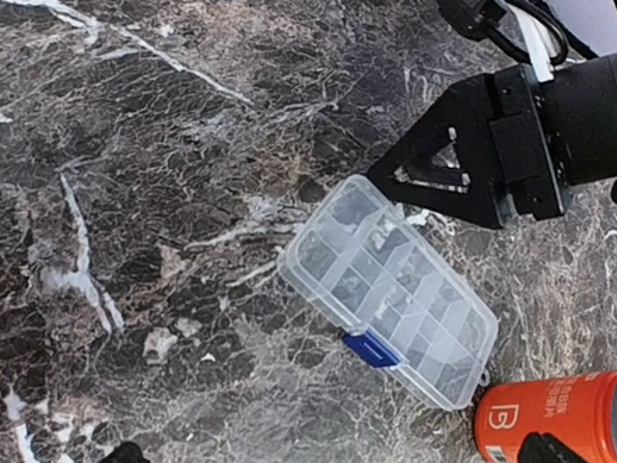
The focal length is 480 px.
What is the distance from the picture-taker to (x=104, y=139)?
0.203 metres

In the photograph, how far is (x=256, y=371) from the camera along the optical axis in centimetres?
20.8

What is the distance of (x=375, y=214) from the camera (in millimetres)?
255

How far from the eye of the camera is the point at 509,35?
43.4 centimetres

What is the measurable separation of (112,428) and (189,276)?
74mm

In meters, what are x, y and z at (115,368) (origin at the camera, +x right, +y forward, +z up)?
(-0.078, 0.178, -0.055)

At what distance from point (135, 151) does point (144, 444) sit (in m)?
0.128

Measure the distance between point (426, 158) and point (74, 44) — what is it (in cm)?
19.0

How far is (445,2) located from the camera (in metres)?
0.207

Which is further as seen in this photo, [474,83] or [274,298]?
[274,298]

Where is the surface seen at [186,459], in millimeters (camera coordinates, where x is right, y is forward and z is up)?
(-51, 181, -95)

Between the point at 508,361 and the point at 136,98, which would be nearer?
the point at 136,98

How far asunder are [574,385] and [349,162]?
17.6 centimetres

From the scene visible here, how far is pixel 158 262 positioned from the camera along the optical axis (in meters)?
0.201

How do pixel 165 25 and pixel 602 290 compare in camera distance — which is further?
pixel 602 290

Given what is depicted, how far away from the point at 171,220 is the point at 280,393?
92mm

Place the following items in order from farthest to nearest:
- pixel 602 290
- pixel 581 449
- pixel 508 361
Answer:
pixel 602 290 > pixel 508 361 > pixel 581 449

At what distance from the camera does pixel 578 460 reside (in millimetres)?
74

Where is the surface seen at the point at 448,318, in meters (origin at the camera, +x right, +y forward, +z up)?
(0.078, 0.258, -0.049)

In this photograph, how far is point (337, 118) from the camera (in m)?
0.276

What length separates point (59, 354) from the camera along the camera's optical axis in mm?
169

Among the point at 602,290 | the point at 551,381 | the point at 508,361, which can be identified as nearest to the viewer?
the point at 551,381

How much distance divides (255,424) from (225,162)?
0.124m
